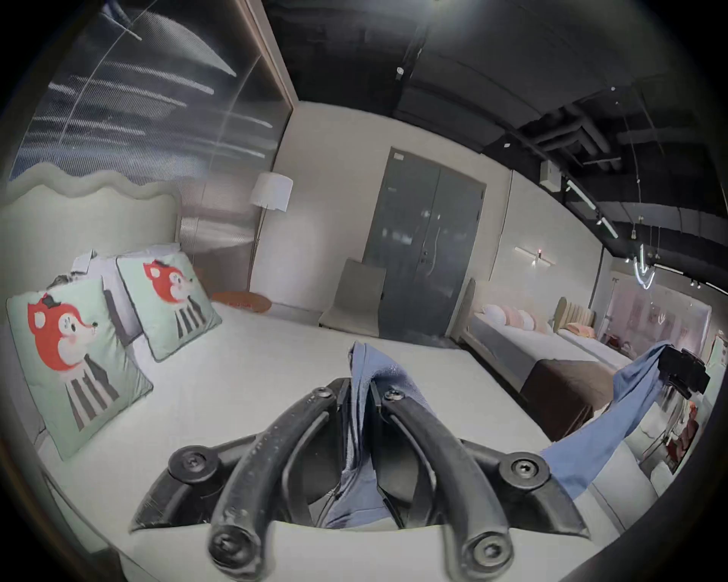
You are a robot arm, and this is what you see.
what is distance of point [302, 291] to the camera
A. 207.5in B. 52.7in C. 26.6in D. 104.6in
D.
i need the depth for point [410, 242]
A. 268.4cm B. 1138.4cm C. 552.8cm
A.
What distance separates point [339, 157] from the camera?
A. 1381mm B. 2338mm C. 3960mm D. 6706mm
B.
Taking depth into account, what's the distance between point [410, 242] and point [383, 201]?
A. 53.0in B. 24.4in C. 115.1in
B.
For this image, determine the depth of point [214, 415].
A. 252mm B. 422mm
B.
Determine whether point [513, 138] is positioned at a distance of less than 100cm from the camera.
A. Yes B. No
B.
